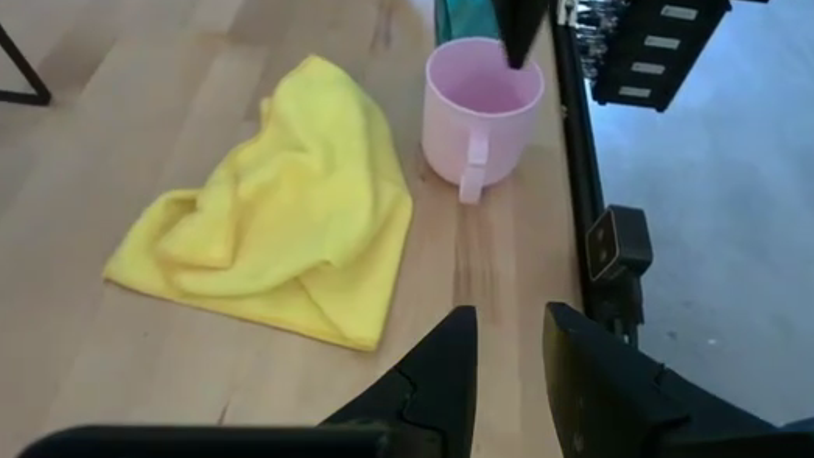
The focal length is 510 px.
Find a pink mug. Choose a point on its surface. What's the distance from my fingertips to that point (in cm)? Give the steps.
Where the fingertips would meet: pixel (499, 331), depth ≈ 11.0 cm
Pink mug: pixel (481, 95), depth ≈ 41.4 cm
Forward = object depth - fingertip depth = 41.4 - 11.0 = 30.4 cm
Right of the fingertips ≈ 1.4 cm
Down from the fingertips ≈ -14.0 cm
Straight-line distance = sqrt(forward^2 + right^2 + down^2) = sqrt(30.4^2 + 1.4^2 + (-14.0)^2) = 33.5 cm
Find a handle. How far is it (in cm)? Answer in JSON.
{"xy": [477, 153], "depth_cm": 35.4}
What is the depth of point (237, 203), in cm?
35.5
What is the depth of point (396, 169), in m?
0.41
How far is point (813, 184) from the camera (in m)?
1.76
